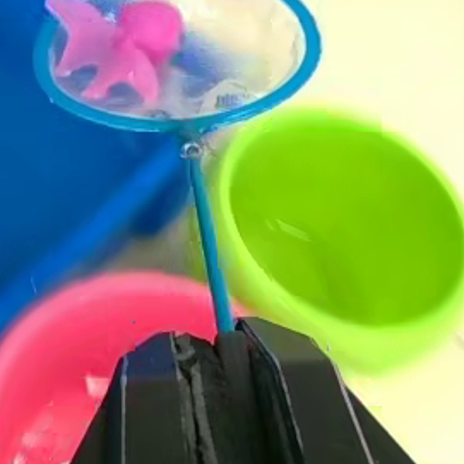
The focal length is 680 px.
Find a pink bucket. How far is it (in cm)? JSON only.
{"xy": [0, 422], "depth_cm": 23.8}
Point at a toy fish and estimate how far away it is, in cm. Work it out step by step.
Position in the image: (125, 50)
Edges: (65, 46), (175, 54)
Size in the image = sqrt((175 - 65)**2 + (54 - 46)**2) = 110 px
Actual size ~ 3.1 cm
Depth = focal length * actual size / size in the image = 680 * 3.1 / 110 = 19.2 cm
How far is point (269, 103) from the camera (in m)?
0.18
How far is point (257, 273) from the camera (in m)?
0.25
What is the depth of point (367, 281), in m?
0.32
